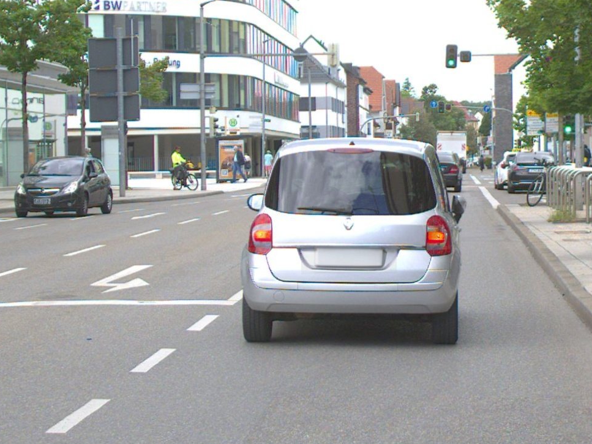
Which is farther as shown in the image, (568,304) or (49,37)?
(49,37)

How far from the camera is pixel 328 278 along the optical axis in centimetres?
1506

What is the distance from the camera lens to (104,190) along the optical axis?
5044 cm

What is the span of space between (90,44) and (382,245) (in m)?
50.4

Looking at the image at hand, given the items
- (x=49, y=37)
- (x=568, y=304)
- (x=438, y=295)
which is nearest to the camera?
(x=438, y=295)

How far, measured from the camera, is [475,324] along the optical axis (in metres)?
17.4

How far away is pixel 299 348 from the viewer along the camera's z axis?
1537 centimetres

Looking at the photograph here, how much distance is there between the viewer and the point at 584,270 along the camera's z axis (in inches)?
891

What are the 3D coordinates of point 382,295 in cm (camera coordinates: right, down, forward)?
(62, 52, 1506)

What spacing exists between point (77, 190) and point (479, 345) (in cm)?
3491

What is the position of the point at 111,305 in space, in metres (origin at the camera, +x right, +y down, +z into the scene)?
(-1.66, 0.74, 18.92)

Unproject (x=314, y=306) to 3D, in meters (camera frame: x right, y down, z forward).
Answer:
(0.13, 0.61, 15.19)

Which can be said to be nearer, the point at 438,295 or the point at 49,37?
the point at 438,295

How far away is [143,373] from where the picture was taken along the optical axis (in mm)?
13613

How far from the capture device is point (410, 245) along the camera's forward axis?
49.4 ft

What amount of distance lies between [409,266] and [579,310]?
162 inches

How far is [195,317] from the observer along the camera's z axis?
1764 centimetres

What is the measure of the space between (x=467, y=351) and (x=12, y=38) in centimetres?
5177

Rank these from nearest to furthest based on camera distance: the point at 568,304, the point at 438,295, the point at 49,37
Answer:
the point at 438,295, the point at 568,304, the point at 49,37

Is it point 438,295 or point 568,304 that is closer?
point 438,295

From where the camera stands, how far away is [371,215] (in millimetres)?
15176

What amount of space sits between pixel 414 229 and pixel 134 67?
5611 cm

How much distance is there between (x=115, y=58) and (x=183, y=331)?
55.0 m
